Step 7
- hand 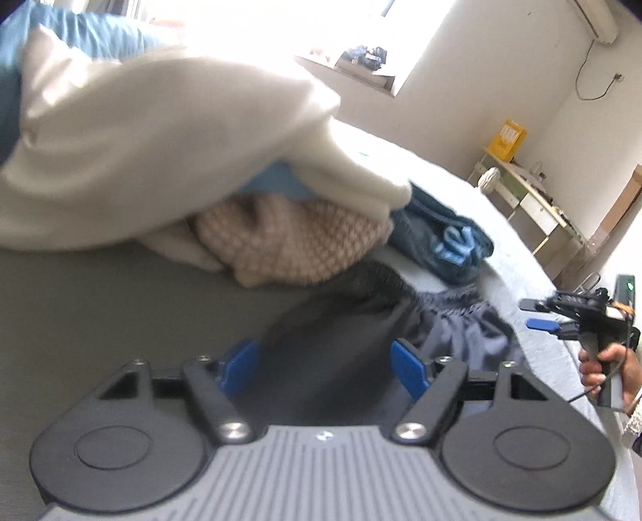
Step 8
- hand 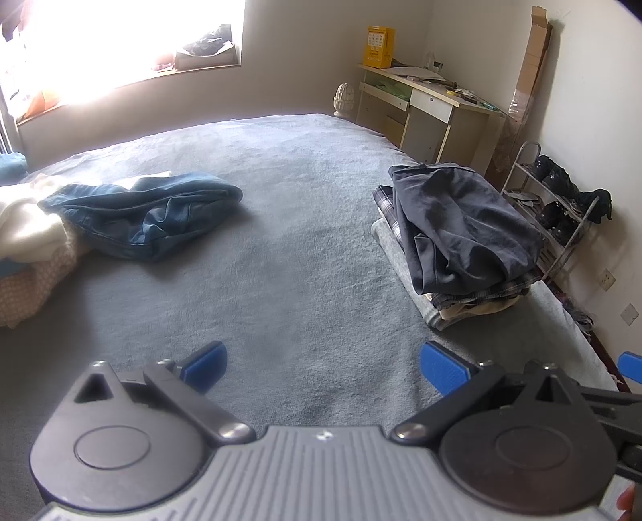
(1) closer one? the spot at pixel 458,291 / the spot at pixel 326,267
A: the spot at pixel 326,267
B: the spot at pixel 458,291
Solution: B: the spot at pixel 458,291
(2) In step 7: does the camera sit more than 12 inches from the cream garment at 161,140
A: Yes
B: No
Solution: B: No
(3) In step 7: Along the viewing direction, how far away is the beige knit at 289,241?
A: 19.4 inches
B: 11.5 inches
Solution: B: 11.5 inches
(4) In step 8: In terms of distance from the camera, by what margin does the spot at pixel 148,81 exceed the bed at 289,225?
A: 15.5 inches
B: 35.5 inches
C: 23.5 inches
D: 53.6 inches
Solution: C: 23.5 inches
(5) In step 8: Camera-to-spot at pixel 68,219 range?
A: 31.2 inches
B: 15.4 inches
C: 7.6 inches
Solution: B: 15.4 inches
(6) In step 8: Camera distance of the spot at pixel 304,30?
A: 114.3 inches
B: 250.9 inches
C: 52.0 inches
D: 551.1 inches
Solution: C: 52.0 inches
